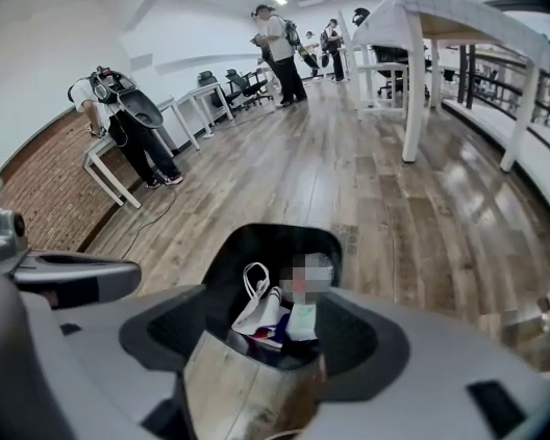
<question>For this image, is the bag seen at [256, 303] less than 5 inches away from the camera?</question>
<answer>no</answer>
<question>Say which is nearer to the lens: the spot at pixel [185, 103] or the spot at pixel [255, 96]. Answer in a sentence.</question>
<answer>Weighing the spot at pixel [185, 103] against the spot at pixel [255, 96] for camera distance, the nearer is the spot at pixel [185, 103].</answer>
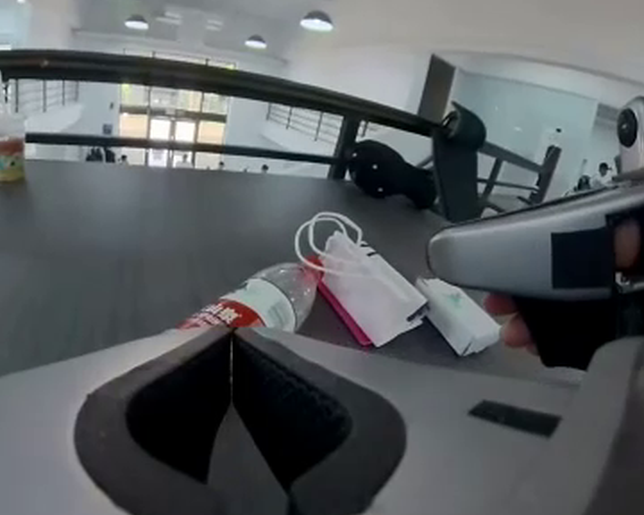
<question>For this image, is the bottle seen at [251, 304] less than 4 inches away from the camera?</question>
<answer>no</answer>
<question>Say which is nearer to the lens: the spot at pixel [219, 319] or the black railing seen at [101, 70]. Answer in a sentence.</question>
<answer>Weighing the spot at pixel [219, 319] against the black railing seen at [101, 70] for camera distance, the nearer is the spot at pixel [219, 319].</answer>
